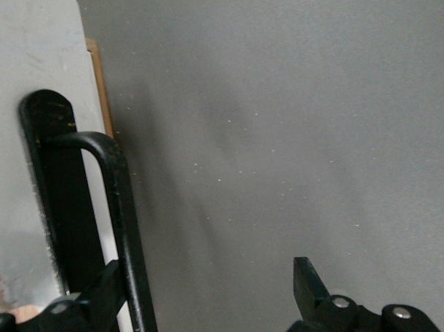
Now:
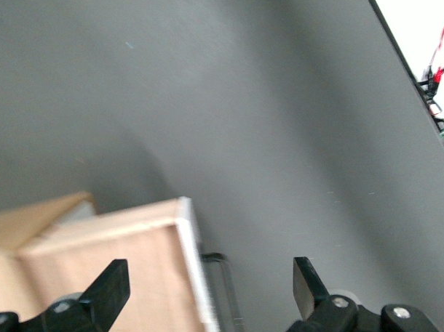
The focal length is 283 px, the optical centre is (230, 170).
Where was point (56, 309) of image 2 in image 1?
on the gripper
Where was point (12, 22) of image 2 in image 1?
out of view
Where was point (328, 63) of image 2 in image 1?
out of view
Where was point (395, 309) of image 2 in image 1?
on the gripper
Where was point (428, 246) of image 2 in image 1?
out of view
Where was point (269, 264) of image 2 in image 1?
[401, 250]
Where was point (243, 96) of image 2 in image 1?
out of view
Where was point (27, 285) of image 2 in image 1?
out of view
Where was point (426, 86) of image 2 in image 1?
out of view
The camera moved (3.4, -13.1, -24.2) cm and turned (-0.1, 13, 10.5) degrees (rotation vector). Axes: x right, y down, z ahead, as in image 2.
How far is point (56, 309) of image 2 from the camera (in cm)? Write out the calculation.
Same point in image 1: it moves with the camera, so can't triangulate
Depth ≈ 10.3 cm
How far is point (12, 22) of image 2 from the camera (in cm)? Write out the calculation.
Same point in image 1: out of view, so can't triangulate
Depth ≈ 42.2 cm
